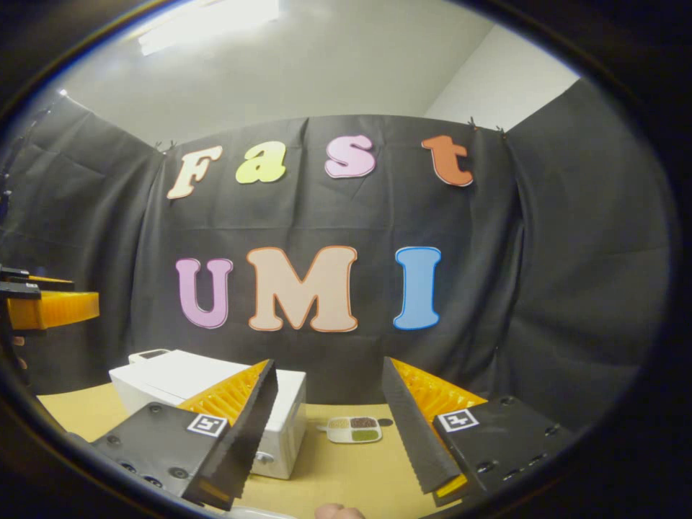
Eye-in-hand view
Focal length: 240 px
distance camera the surface at (332,285)
Report lengths in meters.
about 0.750 metres
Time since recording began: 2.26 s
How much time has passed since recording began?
2.26 seconds.
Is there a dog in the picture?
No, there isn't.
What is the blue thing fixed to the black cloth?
A letter I.
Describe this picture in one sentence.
A fisheye view shows a gripper with black and orange jaws over a yellowish table holding a white box and a small sectioned tray, with colourful letters on a black curtain behind.
Tell me the distance between the camera and the point at (182,378). Report lengths in meters.
about 0.356 metres
How far away does the surface at (304,185) sit from the point where this was shot? Report lengths in meters.
about 0.803 metres
